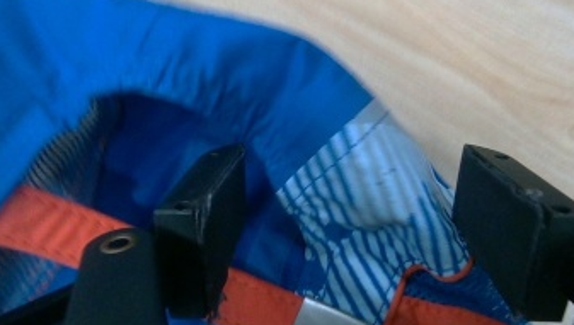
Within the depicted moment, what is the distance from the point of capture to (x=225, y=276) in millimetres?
81

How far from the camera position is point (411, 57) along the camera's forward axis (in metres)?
0.141

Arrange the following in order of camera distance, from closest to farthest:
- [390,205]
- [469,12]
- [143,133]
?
[390,205] < [143,133] < [469,12]

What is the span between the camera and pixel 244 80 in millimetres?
83

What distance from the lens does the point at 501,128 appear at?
12.6 centimetres

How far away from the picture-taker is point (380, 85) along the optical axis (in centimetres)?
13.7

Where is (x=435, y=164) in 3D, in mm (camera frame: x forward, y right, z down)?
(124, 51, 1)

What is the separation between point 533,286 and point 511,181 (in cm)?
2.0

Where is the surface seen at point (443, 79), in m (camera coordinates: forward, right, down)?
(0.136, 0.060, -0.032)

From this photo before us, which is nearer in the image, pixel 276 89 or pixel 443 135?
pixel 276 89

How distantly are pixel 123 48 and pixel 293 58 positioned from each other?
0.037m

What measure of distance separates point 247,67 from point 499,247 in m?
0.065

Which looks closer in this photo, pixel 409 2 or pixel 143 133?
pixel 143 133

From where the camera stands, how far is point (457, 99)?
0.132m

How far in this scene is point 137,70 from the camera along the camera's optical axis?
0.271 feet

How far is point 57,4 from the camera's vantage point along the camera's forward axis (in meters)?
0.086

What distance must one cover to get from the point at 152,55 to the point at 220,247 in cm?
4.4
